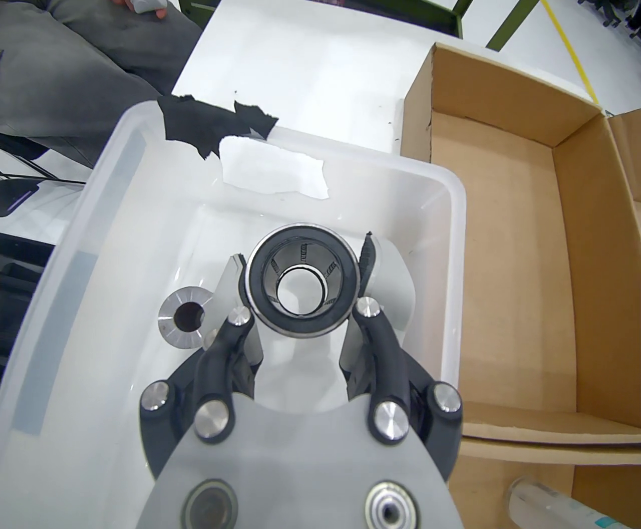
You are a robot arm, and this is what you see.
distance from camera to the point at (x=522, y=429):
13.0 cm
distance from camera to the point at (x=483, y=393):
19.6 cm
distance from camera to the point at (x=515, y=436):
12.9 cm
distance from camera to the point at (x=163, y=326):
14.5 cm
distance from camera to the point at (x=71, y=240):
10.8 cm
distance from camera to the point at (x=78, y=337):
12.4 cm
